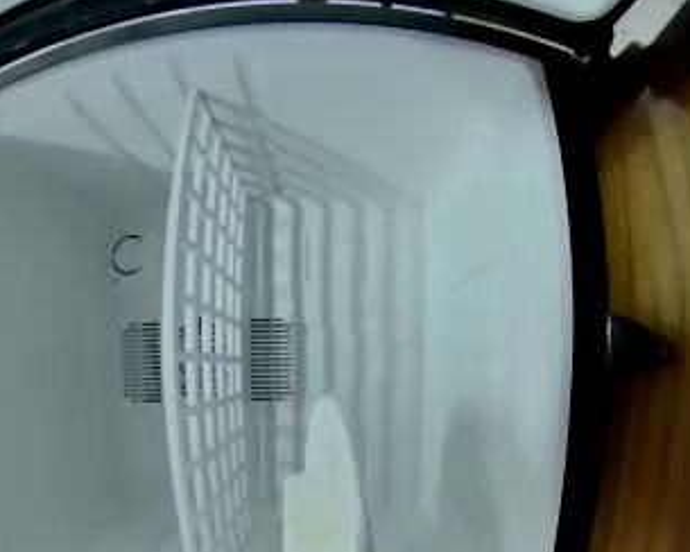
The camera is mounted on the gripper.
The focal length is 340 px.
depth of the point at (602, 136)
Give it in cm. 20.4 centimetres or so.
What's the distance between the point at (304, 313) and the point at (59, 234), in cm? approx 26.7 centimetres
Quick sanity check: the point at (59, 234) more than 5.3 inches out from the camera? yes
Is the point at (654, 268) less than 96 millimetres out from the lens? no
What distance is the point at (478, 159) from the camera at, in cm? Somewhere near 26.7 centimetres.
